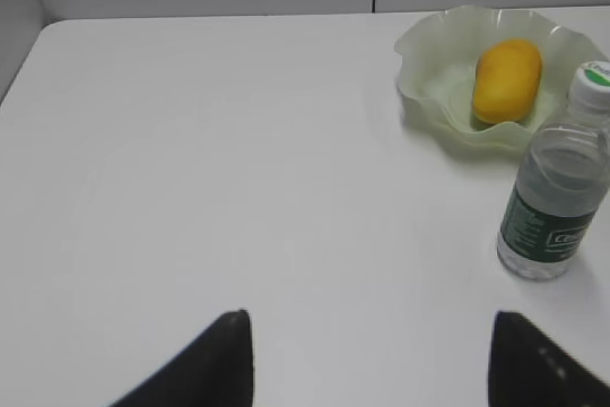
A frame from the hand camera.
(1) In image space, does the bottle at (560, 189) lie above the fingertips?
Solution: Yes.
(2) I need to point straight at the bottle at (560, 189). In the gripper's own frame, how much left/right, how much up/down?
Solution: Right: 127 mm, down: 48 mm.
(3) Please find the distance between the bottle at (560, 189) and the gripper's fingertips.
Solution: About 273 mm.
